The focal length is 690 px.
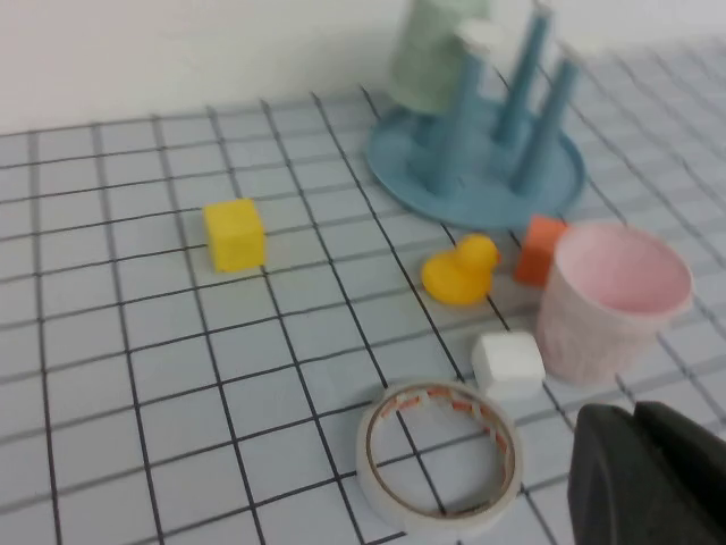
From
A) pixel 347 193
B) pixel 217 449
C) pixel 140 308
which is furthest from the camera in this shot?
pixel 347 193

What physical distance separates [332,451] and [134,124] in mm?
353

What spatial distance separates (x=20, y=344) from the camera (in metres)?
0.429

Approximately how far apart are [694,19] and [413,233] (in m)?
0.500

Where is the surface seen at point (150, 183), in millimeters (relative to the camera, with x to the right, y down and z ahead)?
(-168, -75, 544)

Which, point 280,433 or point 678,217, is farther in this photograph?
point 678,217

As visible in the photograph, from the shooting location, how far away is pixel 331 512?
1.223 ft

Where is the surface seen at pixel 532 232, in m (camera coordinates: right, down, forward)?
(0.119, -0.033, 0.490)

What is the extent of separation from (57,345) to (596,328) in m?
0.325

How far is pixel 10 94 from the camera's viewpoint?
0.555 metres

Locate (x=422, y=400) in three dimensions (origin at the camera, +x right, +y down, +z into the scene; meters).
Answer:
(0.035, 0.075, 0.424)

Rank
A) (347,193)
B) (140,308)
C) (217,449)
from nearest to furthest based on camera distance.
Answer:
(217,449) < (140,308) < (347,193)

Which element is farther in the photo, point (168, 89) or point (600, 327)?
point (168, 89)

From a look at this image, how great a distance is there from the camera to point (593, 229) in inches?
17.05

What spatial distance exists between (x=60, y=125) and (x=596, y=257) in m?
0.443

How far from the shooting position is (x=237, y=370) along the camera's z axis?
1.407ft

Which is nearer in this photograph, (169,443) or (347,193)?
(169,443)

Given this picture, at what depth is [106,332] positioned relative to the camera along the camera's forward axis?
1.444 ft

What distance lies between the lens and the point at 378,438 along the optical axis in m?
0.405

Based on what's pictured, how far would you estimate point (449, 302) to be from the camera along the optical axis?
48.1cm

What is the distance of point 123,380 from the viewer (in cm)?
41.7

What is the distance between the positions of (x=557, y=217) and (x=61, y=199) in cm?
38.6

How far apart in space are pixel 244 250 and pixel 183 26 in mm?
215
